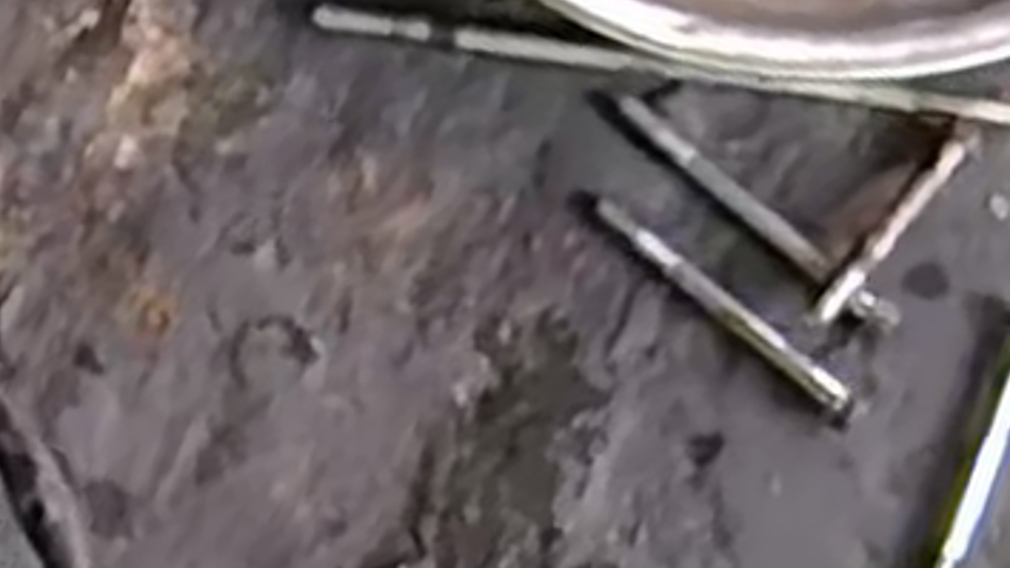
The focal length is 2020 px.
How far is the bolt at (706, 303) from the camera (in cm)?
39.8
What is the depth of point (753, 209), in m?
0.401
